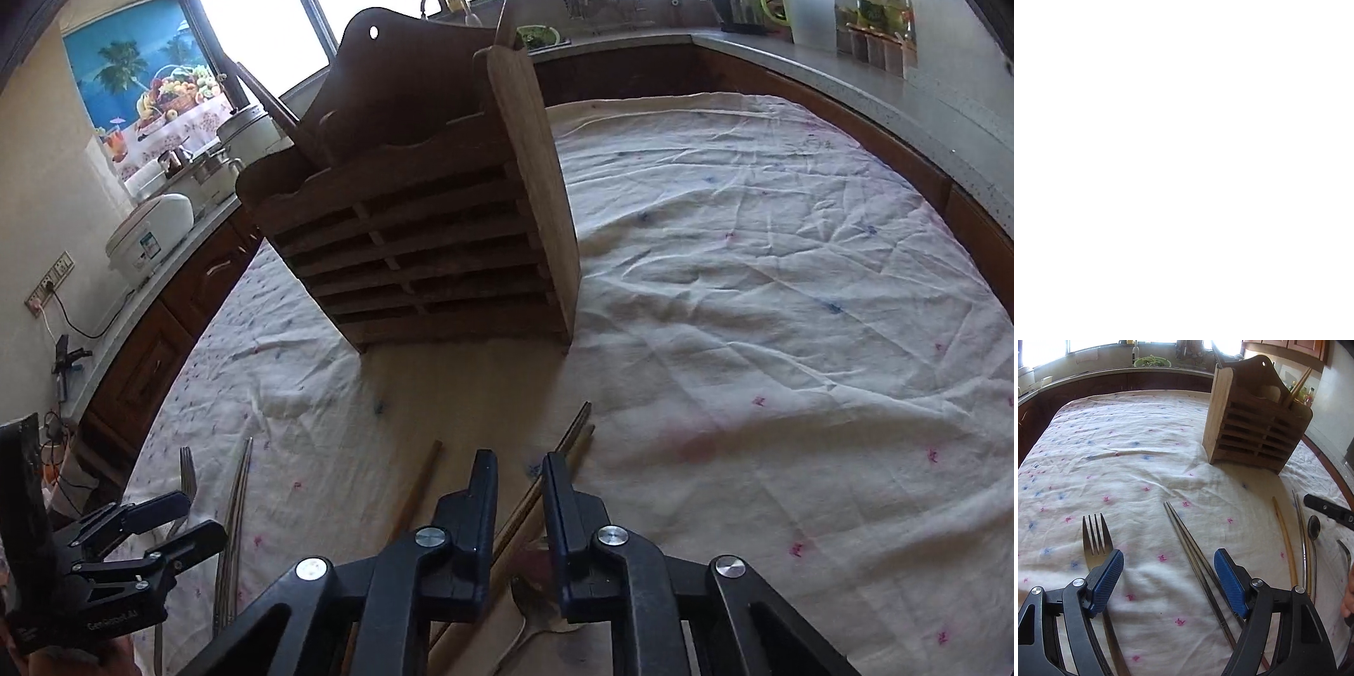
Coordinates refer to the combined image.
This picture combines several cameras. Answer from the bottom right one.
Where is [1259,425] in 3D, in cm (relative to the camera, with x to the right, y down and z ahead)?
(10.1, -10.8, 17.7)

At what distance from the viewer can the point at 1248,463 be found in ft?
0.76

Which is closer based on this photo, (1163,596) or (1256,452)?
(1163,596)

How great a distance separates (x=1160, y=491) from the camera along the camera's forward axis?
173mm

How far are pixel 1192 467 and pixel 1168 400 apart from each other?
28.7 centimetres

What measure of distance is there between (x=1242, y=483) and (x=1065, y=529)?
221 millimetres

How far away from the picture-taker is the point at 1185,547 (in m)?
0.14

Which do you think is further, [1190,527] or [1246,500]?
[1246,500]

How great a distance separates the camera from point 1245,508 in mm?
185

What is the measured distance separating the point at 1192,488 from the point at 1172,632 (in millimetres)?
150

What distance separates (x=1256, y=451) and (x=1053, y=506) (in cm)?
27.8

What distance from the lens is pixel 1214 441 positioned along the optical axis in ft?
0.66

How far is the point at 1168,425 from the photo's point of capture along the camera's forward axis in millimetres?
273

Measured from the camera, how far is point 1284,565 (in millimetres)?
149

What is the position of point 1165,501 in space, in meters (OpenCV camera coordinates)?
(-0.021, -0.007, 0.167)

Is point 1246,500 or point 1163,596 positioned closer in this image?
point 1163,596

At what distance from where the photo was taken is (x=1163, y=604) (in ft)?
0.35
